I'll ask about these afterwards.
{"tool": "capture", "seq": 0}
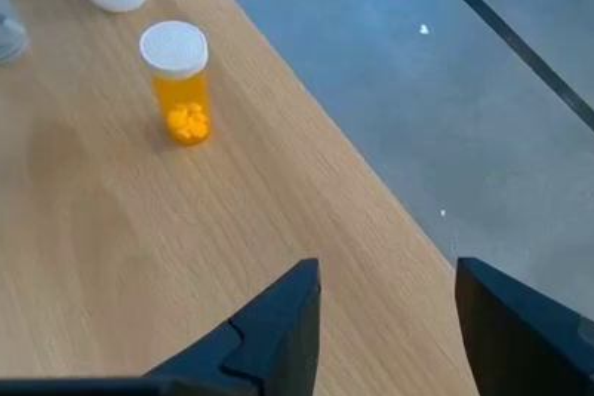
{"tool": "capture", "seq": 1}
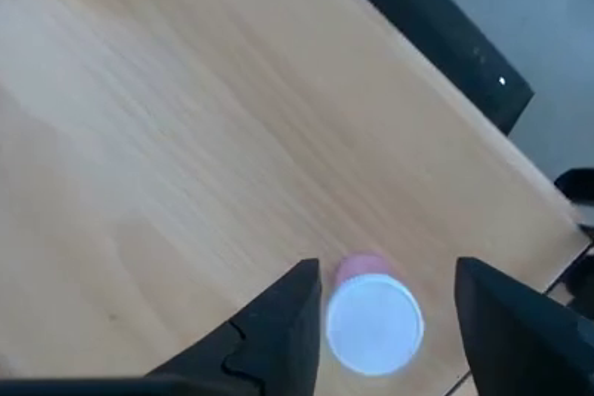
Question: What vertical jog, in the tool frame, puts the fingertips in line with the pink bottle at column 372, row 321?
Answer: 21 mm down

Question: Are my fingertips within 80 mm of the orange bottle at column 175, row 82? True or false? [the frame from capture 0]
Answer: false

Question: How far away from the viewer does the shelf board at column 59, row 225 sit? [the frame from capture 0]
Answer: 214 mm

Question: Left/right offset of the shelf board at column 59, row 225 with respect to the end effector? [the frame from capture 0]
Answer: 142 mm to the left

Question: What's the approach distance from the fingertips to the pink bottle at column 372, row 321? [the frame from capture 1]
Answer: 13 mm

